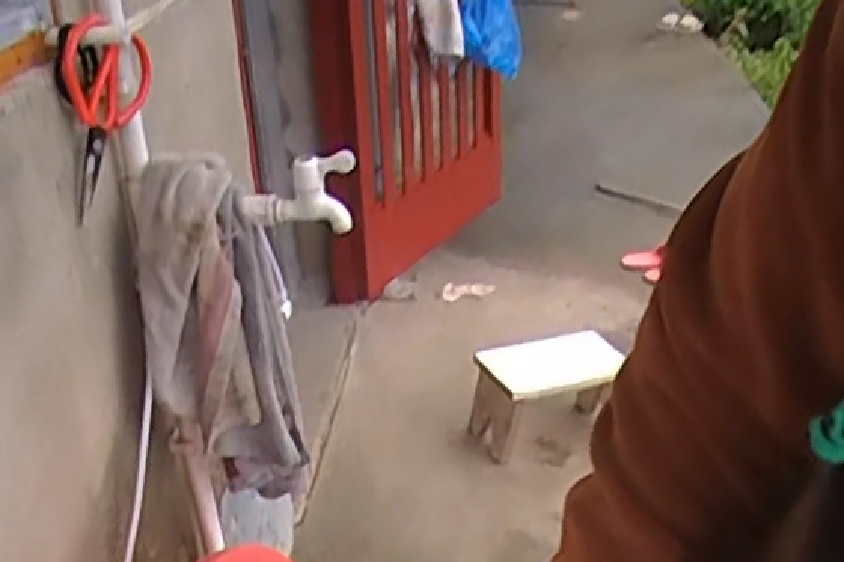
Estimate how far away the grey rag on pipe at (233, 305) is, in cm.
103.4
